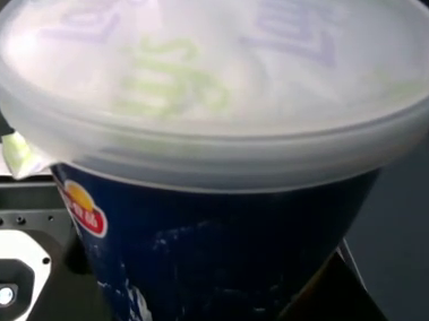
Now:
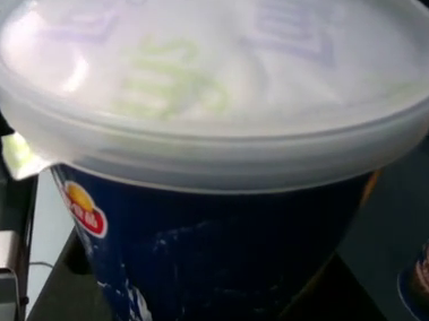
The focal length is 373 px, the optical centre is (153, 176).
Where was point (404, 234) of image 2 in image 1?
out of view
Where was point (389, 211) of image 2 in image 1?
out of view
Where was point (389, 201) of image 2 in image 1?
out of view
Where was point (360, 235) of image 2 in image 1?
[428, 142]
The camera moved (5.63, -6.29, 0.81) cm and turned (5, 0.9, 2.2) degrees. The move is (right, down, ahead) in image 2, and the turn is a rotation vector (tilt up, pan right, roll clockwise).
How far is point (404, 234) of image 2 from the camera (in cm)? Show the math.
Match in image 1: out of view, so can't triangulate
Depth ≈ 32.2 cm
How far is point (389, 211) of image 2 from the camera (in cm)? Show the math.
Match in image 1: out of view, so can't triangulate
Depth ≈ 33.8 cm
